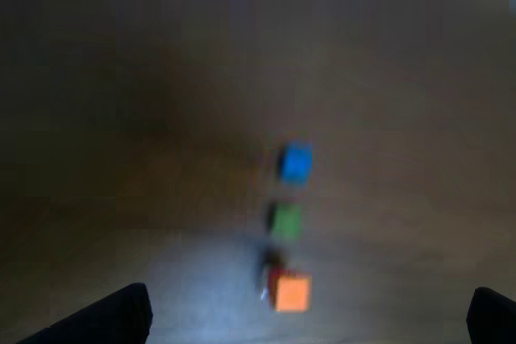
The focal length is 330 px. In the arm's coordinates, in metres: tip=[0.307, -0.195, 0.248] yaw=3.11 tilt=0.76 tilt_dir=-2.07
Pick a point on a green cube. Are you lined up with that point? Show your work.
Green cube: pixel (288, 213)
Where the gripper would land if lowered vertically: (219, 264)
Offset right in the picture ≈ 0.069 m
Offset up in the picture ≈ 0.056 m
Picture right, in the arm's axes = (cos(yaw), sin(yaw)) = (cos(3.11), sin(3.11)) = (-1.000, 0.032)
Picture up, in the arm's axes = (-sin(yaw), cos(yaw)) = (-0.032, -1.000)
Move = offset right × picture right + offset up × picture up = 0.069 × (-1.000, 0.032) + 0.056 × (-0.032, -1.000) = (-0.071, -0.054) m
New position = tip + move = (0.307, -0.195) + (-0.071, -0.054) = (0.236, -0.249) m
Distance to move = √((-0.071)² + (-0.054)²) = 0.089 m
Lined up (within 0.02 m)? 0.089 ≥ 0.02, so no
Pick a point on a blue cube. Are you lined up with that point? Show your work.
Blue cube: pixel (295, 165)
Where the gripper would land if lowered vertically: (219, 264)
Offset right in the picture ≈ 0.069 m
Offset up in the picture ≈ 0.105 m
Picture right, in the arm's axes = (cos(yaw), sin(yaw)) = (cos(3.11), sin(3.11)) = (-1.000, 0.032)
Picture up, in the arm's axes = (-sin(yaw), cos(yaw)) = (-0.032, -1.000)
Move = offset right × picture right + offset up × picture up = 0.069 × (-1.000, 0.032) + 0.105 × (-0.032, -1.000) = (-0.072, -0.103) m
New position = tip + move = (0.307, -0.195) + (-0.072, -0.103) = (0.235, -0.298) m
Distance to move = √((-0.072)² + (-0.103)²) = 0.126 m
Lined up (within 0.02 m)? 0.126 ≥ 0.02, so no
